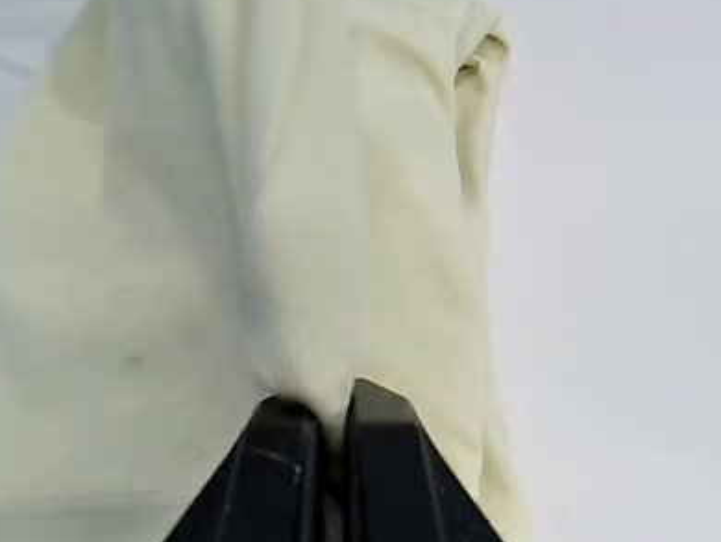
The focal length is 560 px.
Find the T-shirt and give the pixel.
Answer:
[213,293]

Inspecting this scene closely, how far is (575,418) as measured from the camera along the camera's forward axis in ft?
0.583

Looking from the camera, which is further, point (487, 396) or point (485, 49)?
point (485, 49)

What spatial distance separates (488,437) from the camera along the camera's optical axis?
168 millimetres

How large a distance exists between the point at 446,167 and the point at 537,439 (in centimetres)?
9.3

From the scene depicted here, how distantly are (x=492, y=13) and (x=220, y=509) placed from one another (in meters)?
0.238

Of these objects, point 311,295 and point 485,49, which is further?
point 485,49

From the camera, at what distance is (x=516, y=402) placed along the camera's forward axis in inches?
7.07

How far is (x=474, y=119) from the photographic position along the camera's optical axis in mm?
222

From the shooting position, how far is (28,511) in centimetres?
14.1

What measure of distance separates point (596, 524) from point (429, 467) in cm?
12.5

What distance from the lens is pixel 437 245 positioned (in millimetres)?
175

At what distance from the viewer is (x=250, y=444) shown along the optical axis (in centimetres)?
6.9

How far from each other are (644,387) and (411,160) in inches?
4.18

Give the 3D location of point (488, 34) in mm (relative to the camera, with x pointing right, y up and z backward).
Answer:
(51, 94, -247)

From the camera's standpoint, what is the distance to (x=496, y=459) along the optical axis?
0.165 meters

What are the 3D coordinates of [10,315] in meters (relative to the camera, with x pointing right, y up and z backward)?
(-0.106, -0.013, -0.167)
